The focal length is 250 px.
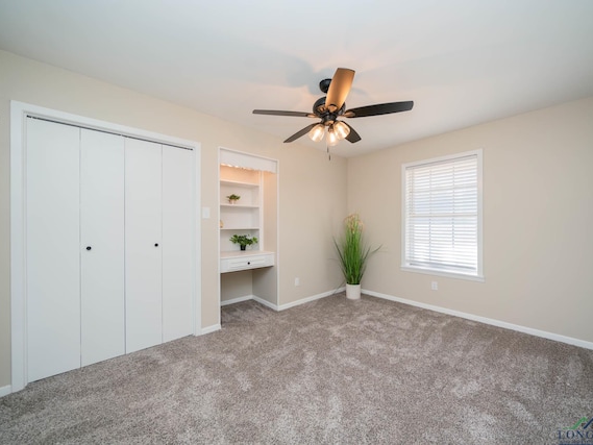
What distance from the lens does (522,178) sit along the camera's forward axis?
9.28 feet

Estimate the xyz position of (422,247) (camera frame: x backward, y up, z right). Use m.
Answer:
(-3.72, -0.37, 1.86)

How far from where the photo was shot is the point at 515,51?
5.92ft

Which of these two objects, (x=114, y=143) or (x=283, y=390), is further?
(x=114, y=143)

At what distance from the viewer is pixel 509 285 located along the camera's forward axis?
2.91 m

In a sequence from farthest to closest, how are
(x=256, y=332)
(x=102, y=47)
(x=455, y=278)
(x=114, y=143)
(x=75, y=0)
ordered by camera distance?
(x=455, y=278), (x=256, y=332), (x=114, y=143), (x=102, y=47), (x=75, y=0)

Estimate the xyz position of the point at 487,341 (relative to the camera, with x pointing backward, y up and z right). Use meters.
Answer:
(-2.60, -1.23, 1.97)

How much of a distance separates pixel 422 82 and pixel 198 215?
2518 millimetres

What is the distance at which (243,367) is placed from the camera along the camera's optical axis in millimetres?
2150

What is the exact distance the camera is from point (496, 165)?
3.00 metres

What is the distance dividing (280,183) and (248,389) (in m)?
2.52

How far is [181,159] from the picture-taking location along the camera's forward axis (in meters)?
2.69

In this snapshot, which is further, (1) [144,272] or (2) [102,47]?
(1) [144,272]

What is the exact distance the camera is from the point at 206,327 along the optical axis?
2.82 m

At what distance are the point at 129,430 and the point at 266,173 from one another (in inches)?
121

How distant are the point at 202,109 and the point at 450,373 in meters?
3.41

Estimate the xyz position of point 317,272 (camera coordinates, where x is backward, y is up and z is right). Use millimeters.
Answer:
(-4094, -817, 337)

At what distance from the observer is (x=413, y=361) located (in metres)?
2.23

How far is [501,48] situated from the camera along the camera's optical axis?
5.81 ft

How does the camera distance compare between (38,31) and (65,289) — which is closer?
(38,31)

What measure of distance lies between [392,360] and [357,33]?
2.58 metres

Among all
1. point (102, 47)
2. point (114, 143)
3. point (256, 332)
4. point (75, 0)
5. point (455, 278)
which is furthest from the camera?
point (455, 278)

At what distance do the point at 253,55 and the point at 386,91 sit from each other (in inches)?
48.3
